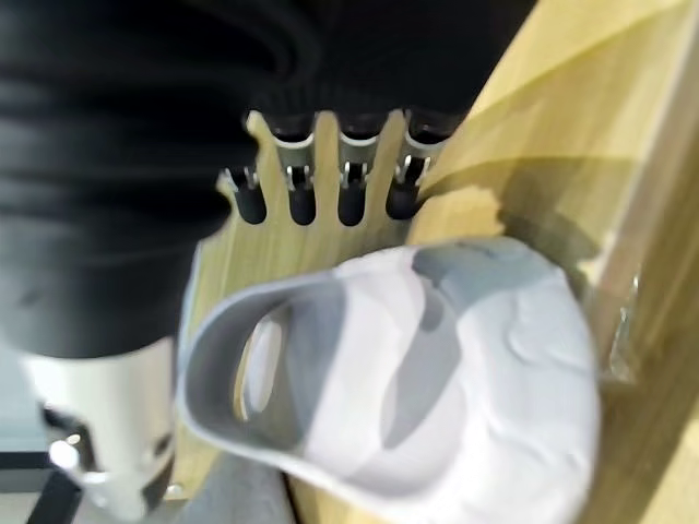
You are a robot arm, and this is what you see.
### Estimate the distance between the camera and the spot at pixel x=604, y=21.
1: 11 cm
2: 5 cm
1

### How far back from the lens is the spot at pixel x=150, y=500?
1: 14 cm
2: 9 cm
2

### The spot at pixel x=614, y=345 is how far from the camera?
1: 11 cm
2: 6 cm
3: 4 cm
1

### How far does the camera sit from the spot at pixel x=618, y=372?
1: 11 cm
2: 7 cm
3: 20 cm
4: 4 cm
1

